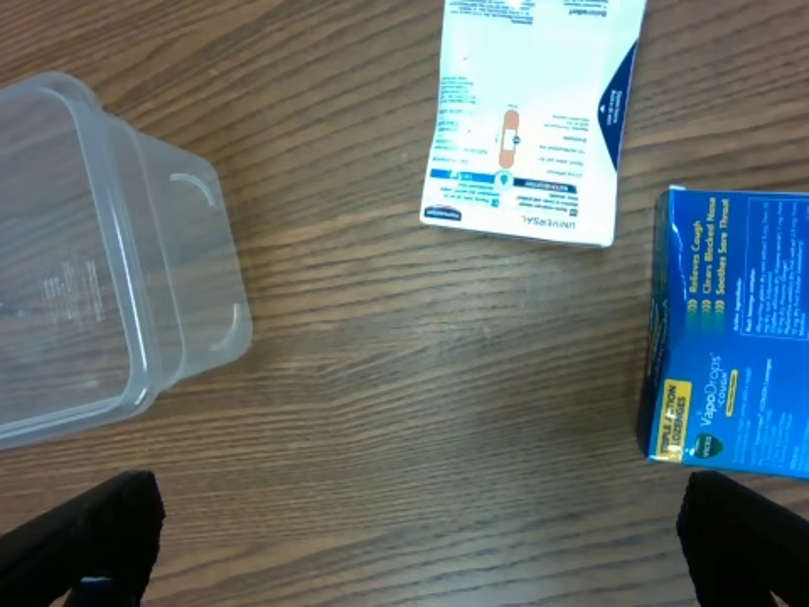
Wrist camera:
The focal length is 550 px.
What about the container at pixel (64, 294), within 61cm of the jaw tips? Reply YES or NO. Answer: YES
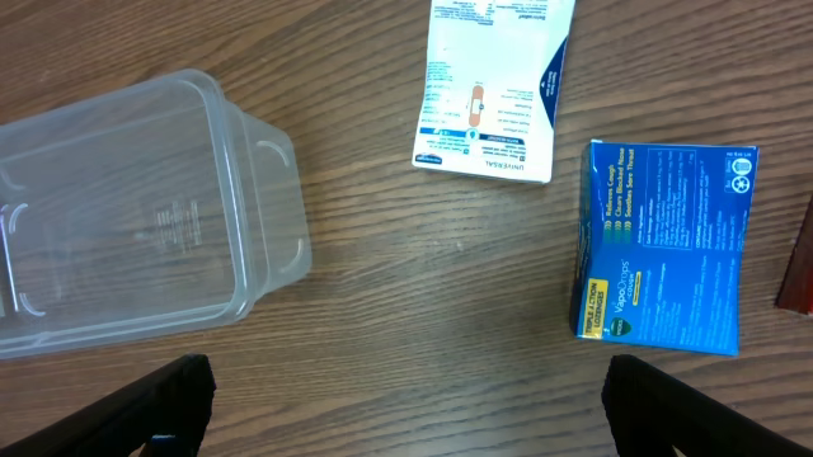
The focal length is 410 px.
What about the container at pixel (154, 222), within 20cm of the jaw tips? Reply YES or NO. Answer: NO
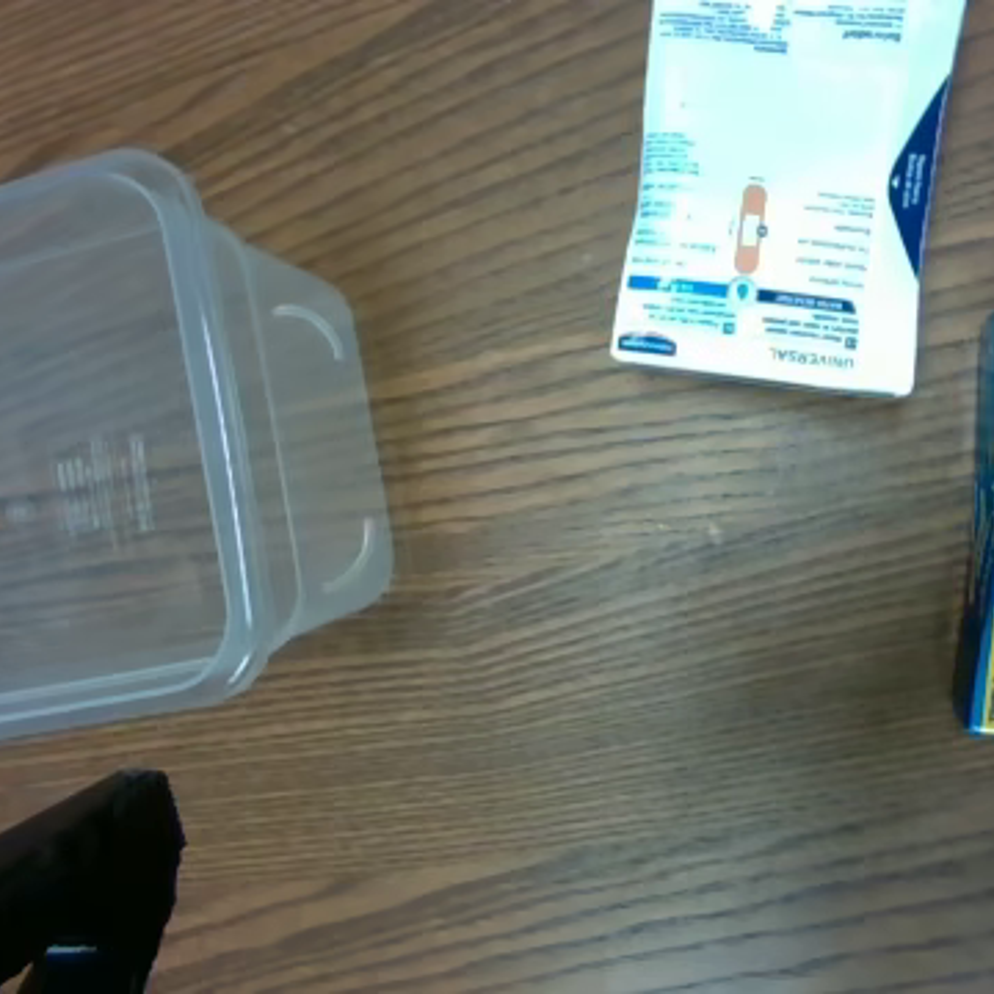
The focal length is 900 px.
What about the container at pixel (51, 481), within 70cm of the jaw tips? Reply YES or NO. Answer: YES
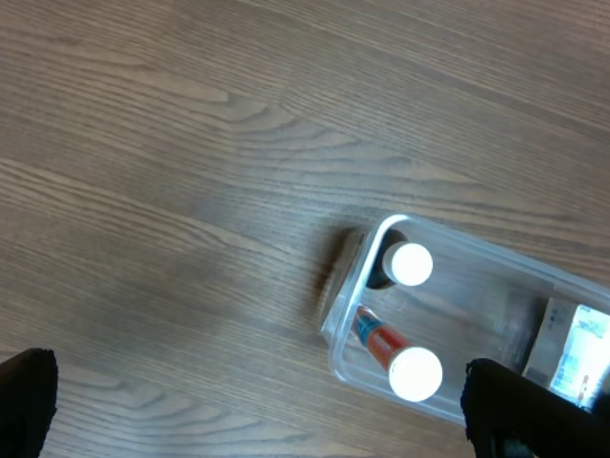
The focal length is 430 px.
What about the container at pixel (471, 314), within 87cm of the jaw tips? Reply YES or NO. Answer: YES
